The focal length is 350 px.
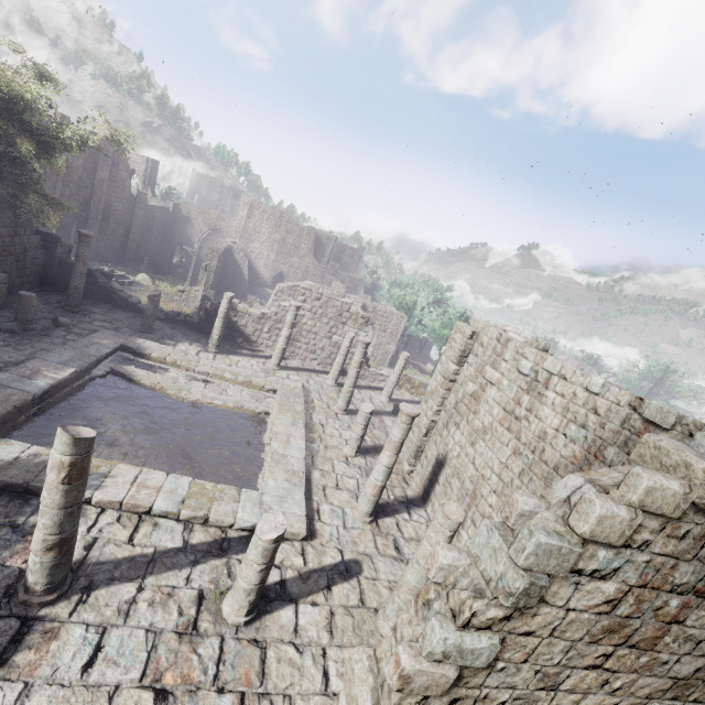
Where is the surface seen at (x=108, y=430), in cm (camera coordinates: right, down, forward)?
(-757, 241, 1094)

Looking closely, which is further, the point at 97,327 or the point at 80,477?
the point at 97,327

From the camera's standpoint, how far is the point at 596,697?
417cm

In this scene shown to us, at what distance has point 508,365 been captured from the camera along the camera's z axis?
36.8 feet

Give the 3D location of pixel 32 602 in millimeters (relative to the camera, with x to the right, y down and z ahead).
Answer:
(-5351, 4172, 5895)

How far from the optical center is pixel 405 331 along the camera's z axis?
47312 mm

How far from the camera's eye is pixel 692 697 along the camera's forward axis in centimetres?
445

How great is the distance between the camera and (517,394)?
1048 cm

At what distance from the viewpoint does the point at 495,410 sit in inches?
438

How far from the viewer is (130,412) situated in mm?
12141

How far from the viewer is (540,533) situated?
10.6ft

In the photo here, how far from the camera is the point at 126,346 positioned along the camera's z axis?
50.9 ft

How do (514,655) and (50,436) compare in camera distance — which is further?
(50,436)

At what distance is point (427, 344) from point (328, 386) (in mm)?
53384

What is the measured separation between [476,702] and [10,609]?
7.26 meters

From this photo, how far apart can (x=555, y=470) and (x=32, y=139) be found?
21.6 m

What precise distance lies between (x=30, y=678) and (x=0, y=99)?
1869 cm

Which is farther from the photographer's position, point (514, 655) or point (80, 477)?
point (80, 477)

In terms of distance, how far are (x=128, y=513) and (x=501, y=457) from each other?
9769mm

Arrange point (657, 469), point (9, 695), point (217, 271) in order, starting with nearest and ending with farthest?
1. point (657, 469)
2. point (9, 695)
3. point (217, 271)

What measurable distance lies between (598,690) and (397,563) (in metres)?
6.41

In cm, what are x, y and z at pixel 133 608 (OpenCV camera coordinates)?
(-403, 472, 650)

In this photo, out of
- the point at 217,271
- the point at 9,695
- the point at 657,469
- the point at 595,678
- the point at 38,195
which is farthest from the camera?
the point at 217,271
